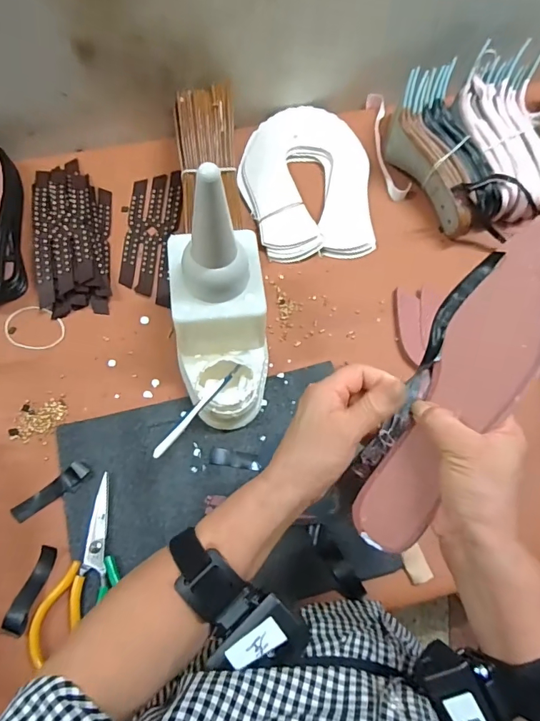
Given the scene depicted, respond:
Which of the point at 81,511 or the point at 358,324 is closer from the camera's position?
the point at 81,511

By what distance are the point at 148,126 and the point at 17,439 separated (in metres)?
0.462

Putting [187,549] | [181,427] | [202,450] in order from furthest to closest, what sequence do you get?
1. [202,450]
2. [181,427]
3. [187,549]

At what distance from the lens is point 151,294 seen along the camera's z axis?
0.591 m

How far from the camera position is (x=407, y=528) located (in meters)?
0.321

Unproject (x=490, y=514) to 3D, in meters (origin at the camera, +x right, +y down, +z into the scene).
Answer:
(0.136, 0.095, 0.275)

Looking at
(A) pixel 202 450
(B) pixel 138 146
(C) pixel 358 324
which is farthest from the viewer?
(B) pixel 138 146

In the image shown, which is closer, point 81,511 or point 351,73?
point 81,511

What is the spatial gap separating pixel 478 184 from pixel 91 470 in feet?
1.975

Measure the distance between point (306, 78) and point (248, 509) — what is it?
63.1cm

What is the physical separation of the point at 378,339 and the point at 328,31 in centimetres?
41.6

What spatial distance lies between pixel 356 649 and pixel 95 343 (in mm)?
437

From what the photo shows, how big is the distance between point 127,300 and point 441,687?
1.685 ft

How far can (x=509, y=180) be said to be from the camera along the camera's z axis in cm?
62.9

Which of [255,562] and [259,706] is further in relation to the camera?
[255,562]

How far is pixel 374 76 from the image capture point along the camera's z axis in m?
0.692

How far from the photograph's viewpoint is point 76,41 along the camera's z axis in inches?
21.34

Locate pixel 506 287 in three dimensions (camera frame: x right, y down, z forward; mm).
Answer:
(168, -51, 328)

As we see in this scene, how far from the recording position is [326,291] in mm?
611

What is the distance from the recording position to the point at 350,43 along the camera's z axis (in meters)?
0.647

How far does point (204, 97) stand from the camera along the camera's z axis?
2.015 feet

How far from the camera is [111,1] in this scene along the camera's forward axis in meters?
0.517

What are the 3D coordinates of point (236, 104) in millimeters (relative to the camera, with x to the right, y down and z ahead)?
(-49, -364, 667)
